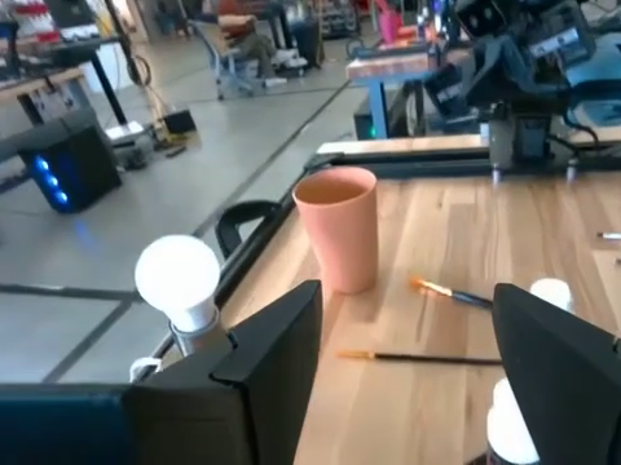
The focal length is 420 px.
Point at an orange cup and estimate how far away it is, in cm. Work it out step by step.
Location: (322, 189)
Endpoints: (335, 168), (338, 291)
Size in the image = √((338 - 335)² + (291 - 168)²) = 123 px
Real size ≈ 13.6 cm
Distance from the camera = focal length × real size / size in the image = 420 × 13.6 / 123 = 46.4 cm
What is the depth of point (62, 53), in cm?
324.4
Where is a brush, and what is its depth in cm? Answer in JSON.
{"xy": [461, 296], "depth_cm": 43.7}
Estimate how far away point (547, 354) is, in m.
0.077
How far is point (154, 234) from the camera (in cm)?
253.4
